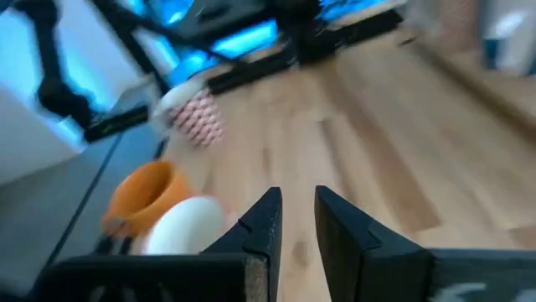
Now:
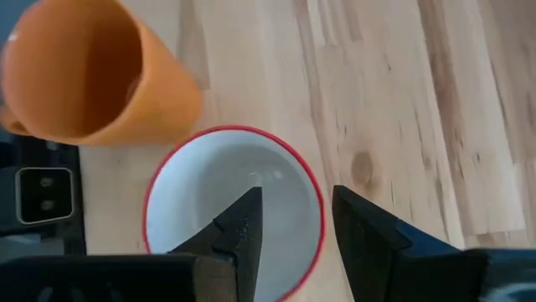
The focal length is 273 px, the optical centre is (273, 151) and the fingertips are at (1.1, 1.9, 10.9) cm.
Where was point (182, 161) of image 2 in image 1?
[176, 217]
